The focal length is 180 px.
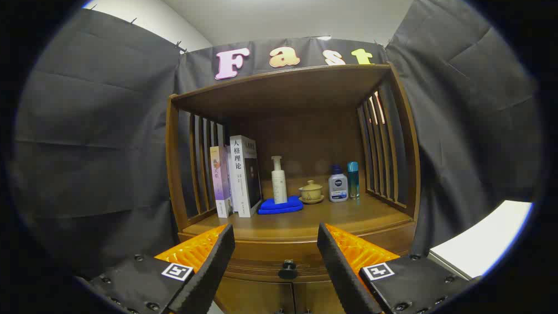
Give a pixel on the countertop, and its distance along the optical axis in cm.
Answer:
(342,216), 41.2 cm

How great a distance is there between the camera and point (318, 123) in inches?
26.44

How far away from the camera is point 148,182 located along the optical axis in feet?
2.50

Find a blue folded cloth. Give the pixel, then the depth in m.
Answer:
[275, 208], 0.512 m

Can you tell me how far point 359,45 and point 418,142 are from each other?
3.478ft

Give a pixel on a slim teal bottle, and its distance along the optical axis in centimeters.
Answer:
(352,179), 55.7 centimeters

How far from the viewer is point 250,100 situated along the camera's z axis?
1.616 feet

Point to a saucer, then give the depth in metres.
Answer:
[312,202], 0.565 metres

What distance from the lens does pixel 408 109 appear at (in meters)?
0.29

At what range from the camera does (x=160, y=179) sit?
81.6 cm

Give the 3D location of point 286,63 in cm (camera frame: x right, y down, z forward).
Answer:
(6.0, -82.4, 122.7)

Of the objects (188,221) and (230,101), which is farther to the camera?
(230,101)

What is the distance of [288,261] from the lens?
1.026ft

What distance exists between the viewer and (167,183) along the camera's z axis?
0.84 metres

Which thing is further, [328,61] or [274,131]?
[328,61]

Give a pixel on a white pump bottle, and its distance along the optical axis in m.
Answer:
(279, 179), 0.582 m

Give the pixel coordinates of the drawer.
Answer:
(275, 257)

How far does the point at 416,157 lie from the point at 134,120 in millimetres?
1192

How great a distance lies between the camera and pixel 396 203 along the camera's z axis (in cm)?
37.3

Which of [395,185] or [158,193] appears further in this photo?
[158,193]

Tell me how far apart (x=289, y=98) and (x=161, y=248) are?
102.0 centimetres

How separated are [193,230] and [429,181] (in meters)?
1.21

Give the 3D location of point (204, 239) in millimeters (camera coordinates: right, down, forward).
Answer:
(-54, 69, 111)
